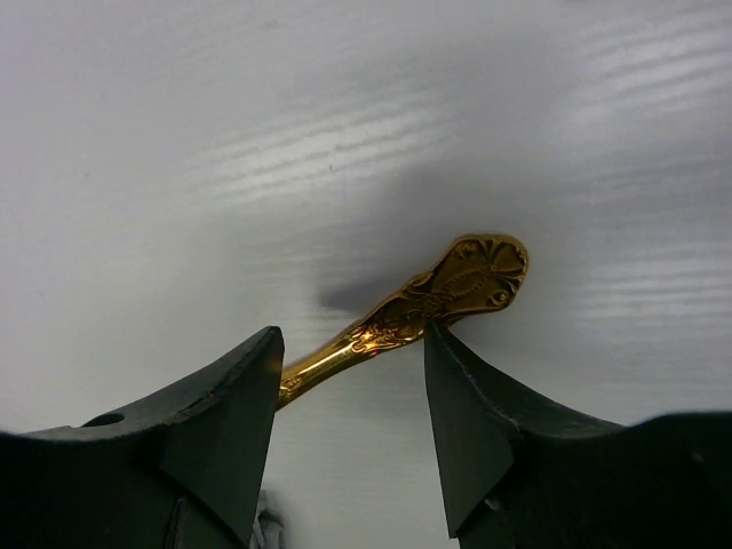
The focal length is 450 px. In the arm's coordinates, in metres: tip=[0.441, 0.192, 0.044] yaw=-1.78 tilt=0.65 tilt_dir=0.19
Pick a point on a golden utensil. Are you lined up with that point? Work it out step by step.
Golden utensil: pixel (459, 286)
Where the gripper would land if it went straight down: (361, 325)
Gap right in the picture ≈ 0.032 m
Gap up in the picture ≈ 0.016 m
Picture right, in the arm's axes = (cos(yaw), sin(yaw)) = (cos(-1.78), sin(-1.78)) = (-0.208, -0.978)
Picture up, in the arm's axes = (-sin(yaw), cos(yaw)) = (0.978, -0.208)
Move = gap right × picture right + gap up × picture up = 0.032 × (-0.208, -0.978) + 0.016 × (0.978, -0.208) = (0.009, -0.035) m
Goal = tip + move = (0.441, 0.192) + (0.009, -0.035) = (0.450, 0.157) m
Distance to move = √(0.009² + (-0.035)²) = 0.036 m
Lined up (within 0.02 m)? 0.036 ≥ 0.02, so no
